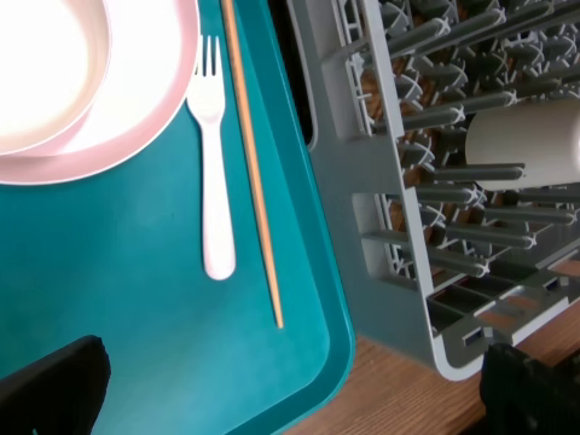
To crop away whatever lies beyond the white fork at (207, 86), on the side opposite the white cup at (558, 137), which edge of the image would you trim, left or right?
left
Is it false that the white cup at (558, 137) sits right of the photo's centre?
no
